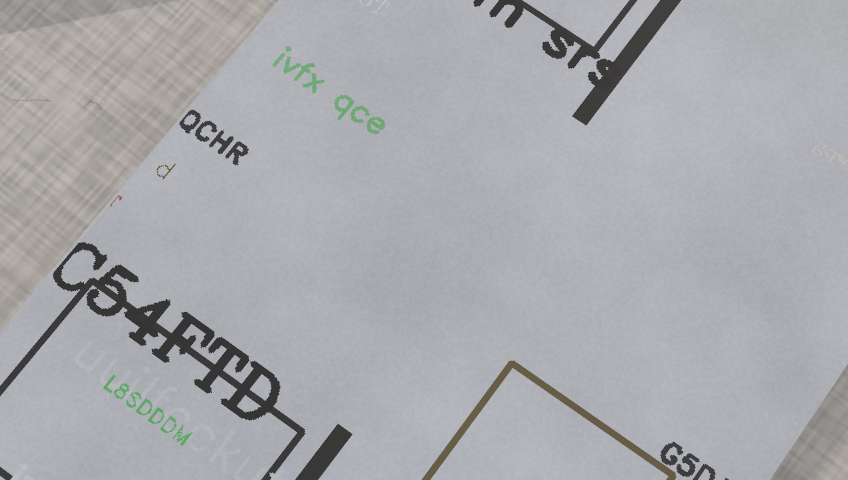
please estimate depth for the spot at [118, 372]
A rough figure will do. Somewhere near 0.39 m.
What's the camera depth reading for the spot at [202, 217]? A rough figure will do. That's 0.41 m.
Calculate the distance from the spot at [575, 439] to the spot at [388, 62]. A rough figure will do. ~0.09 m
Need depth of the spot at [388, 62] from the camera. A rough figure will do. Somewhere near 0.42 m.
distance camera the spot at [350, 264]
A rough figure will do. The spot at [350, 264] sits about 0.40 m away.
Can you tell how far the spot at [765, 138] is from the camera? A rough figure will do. 0.42 m from the camera.
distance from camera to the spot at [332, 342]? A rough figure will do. About 0.40 m.
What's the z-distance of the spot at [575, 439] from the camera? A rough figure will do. 0.39 m or so.
